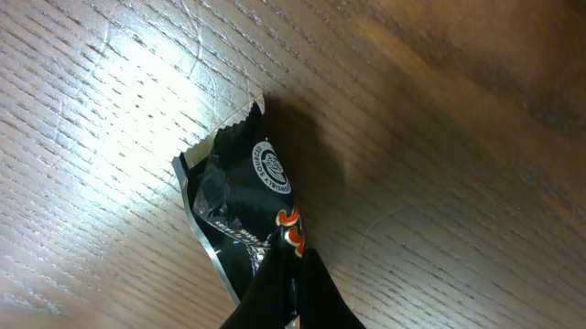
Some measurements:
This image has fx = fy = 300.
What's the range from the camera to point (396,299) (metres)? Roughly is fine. 0.12
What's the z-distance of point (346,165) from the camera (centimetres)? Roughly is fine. 9
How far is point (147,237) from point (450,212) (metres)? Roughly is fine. 0.11
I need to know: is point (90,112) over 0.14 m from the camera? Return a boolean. false
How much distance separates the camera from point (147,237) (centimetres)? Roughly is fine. 11
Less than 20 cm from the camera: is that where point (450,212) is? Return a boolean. true
